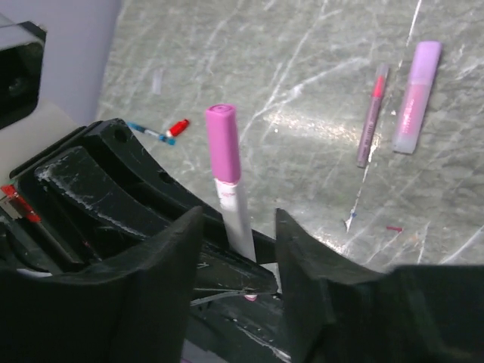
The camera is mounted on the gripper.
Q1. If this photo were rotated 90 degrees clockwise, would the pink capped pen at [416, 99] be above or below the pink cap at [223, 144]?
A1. below

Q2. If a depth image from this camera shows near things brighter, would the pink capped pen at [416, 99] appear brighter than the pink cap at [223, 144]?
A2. no

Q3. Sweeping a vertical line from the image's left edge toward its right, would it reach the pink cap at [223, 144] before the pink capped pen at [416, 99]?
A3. yes

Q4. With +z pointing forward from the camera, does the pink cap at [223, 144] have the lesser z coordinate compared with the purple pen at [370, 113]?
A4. yes

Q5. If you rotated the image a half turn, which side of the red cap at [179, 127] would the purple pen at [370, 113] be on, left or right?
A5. left

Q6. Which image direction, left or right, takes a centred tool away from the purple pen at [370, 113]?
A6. left

